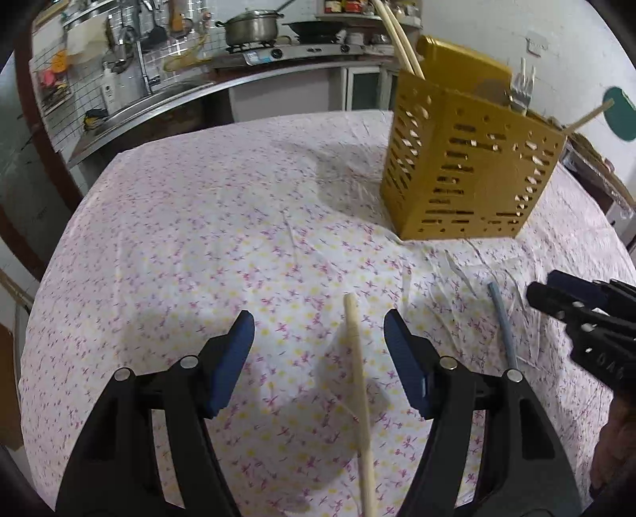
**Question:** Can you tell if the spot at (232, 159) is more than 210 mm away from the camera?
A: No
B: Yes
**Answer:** B

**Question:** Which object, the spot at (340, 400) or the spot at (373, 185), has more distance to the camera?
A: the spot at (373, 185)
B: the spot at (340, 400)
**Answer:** A

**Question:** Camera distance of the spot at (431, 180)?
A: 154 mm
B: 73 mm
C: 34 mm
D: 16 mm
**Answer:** A

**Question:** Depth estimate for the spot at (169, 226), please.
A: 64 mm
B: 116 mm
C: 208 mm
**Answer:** C

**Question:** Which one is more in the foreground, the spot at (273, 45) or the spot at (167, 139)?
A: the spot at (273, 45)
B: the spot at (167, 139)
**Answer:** B

